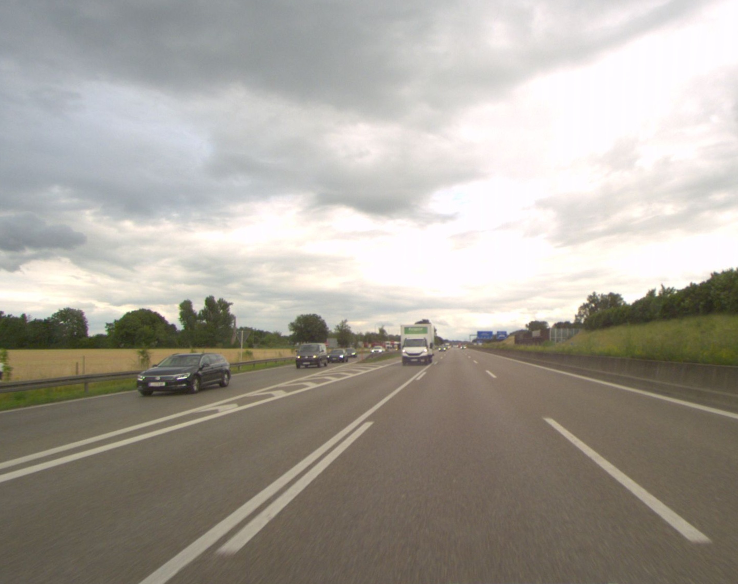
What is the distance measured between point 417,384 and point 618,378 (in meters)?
8.00

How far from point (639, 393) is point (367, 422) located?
8.84 meters

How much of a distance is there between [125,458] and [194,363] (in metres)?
11.6

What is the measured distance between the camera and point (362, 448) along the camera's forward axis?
300 inches

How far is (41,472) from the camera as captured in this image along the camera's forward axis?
7466mm

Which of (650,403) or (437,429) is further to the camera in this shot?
(650,403)

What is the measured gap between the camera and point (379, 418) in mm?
10608

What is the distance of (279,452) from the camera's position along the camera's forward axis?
7702mm

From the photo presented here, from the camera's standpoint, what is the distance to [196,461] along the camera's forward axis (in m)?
7.44

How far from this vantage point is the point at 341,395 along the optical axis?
16.0 m

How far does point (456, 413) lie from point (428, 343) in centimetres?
2778

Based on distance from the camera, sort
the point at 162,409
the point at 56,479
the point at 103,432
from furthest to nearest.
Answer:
1. the point at 162,409
2. the point at 103,432
3. the point at 56,479

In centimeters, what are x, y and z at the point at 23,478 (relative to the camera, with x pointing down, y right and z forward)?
(259, -459, 714)

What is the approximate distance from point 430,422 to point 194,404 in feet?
29.0

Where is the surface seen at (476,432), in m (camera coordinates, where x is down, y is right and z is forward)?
(2.63, 2.04, 8.33)

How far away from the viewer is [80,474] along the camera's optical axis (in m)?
7.10

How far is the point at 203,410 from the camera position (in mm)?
13819

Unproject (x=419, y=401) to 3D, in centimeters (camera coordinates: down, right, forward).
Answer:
(322, 156, 1343)

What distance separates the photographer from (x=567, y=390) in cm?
1484

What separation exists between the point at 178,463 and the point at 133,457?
3.58 feet

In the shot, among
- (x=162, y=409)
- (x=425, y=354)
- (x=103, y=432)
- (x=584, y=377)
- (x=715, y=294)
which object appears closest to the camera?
(x=103, y=432)

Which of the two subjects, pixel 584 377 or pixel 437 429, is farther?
pixel 584 377

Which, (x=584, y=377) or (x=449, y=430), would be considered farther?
(x=584, y=377)
